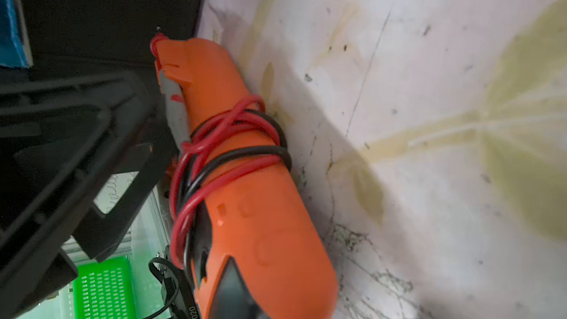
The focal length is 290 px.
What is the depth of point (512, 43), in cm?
6.9
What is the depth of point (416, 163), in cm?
9.1
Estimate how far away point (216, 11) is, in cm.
18.9
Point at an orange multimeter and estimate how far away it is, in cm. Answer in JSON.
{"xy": [249, 251], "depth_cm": 9.6}
